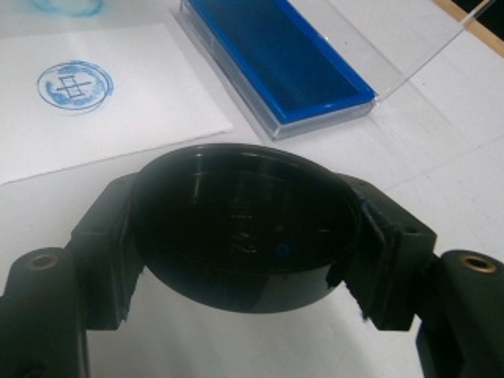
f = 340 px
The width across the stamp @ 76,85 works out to 41 mm.
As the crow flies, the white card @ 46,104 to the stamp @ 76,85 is 22 mm.
